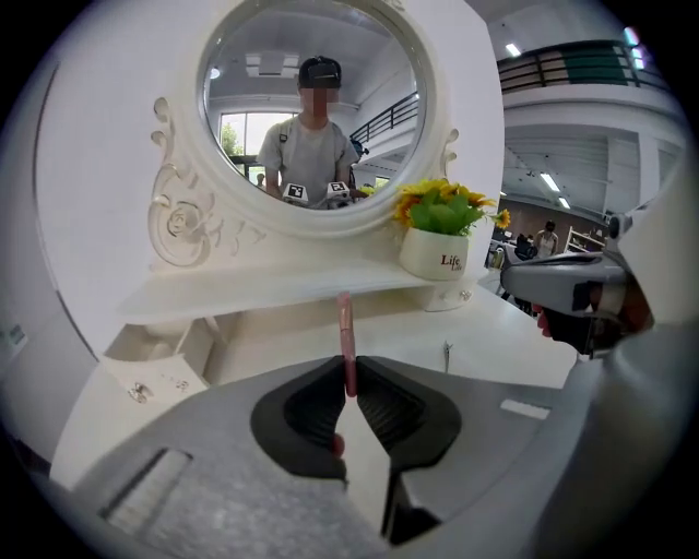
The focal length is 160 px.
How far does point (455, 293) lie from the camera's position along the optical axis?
0.32 metres

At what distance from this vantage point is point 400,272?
0.945ft

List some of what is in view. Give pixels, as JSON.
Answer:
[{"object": "slim pink makeup stick", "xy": [345, 324]}]

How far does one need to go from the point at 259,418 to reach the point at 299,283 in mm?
203

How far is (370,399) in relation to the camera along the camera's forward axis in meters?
0.08

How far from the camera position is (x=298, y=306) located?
0.33 metres

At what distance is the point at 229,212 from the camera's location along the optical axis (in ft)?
0.75

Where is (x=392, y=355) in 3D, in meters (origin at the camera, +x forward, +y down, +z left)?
(0.231, 0.119, -0.067)

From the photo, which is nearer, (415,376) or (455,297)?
(415,376)

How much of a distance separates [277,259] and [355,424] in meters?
0.28

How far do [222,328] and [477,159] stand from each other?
28.46 inches

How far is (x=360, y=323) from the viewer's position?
0.966 ft

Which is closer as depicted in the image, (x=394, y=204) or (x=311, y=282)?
(x=311, y=282)

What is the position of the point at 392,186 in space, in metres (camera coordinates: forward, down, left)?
(0.306, -0.187, -0.091)

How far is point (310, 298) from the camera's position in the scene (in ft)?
0.70

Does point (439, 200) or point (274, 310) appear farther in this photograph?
point (274, 310)

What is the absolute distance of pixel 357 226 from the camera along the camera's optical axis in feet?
0.99

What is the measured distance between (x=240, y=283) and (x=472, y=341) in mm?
406
